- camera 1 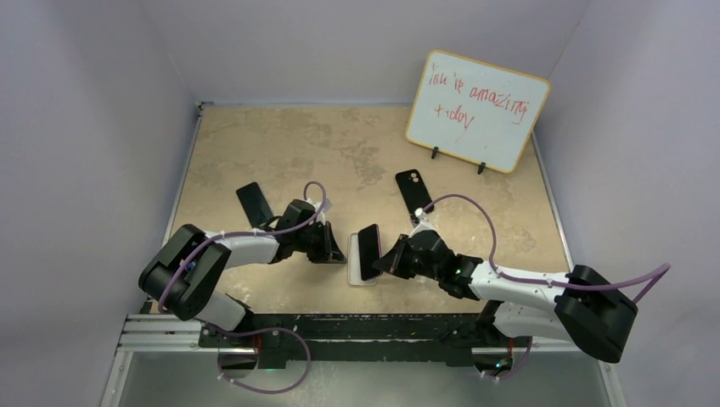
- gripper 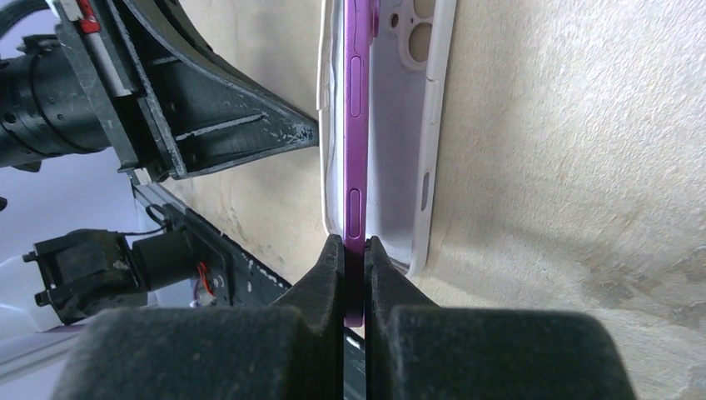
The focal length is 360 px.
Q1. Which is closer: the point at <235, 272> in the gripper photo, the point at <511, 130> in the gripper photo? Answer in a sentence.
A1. For the point at <235, 272> in the gripper photo versus the point at <511, 130> in the gripper photo, closer to the camera is the point at <511, 130> in the gripper photo.

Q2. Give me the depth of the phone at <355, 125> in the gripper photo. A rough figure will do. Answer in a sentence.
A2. The camera is separated from the phone at <355, 125> in the gripper photo by 11 cm.

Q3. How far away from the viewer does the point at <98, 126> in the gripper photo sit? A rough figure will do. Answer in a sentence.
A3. The estimated depth of the point at <98, 126> in the gripper photo from the camera is 19 cm.

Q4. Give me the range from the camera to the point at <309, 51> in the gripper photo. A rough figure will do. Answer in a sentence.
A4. The camera sees the point at <309, 51> in the gripper photo at a depth of 22 cm.

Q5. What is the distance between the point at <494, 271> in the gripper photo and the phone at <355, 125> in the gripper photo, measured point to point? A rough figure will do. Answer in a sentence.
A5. As the crow flies, the point at <494, 271> in the gripper photo to the phone at <355, 125> in the gripper photo is 10 cm.

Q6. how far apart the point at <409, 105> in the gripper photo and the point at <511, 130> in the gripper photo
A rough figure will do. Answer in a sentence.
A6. A string stretched from the point at <409, 105> in the gripper photo to the point at <511, 130> in the gripper photo would measure 5 cm.

